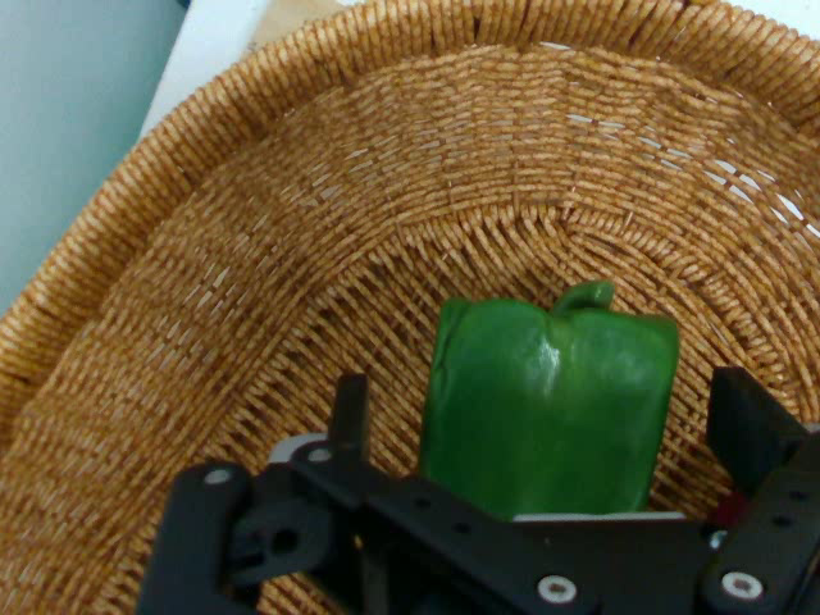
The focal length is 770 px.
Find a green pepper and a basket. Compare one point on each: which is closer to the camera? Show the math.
Green pepper: pixel (551, 404), depth ≈ 18.4 cm
Basket: pixel (255, 255), depth ≈ 24.5 cm
Comparison: 18.4 < 24.5
Closer to the camera: green pepper
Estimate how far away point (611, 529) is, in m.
0.117
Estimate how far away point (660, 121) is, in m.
0.224
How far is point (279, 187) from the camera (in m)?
0.233
